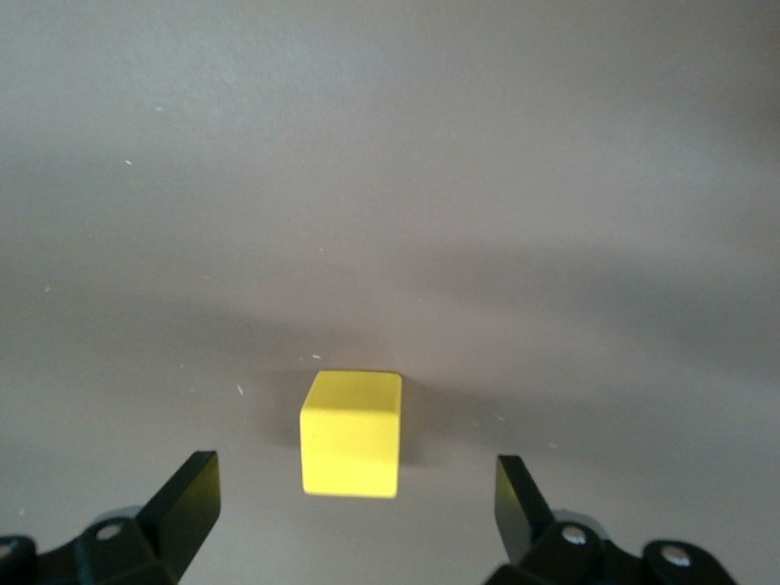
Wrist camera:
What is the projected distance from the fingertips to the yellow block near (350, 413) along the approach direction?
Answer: 2.7 inches.
